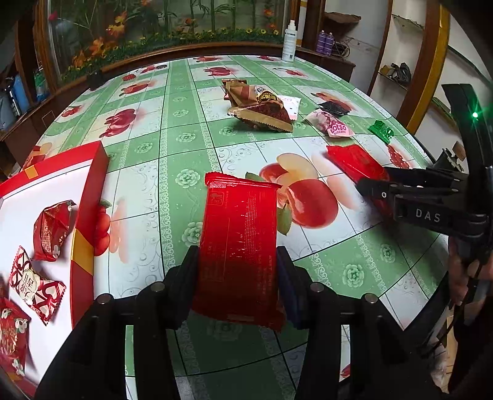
Question: To pick up the plain-backed red packet at <237, 282>, how wide is it across, in centimeters?
Answer: 4.5

Question: Can you measure the pink packet at <326, 122> to the plain-backed red packet at <237, 282>, in centimeters?
Answer: 22.3

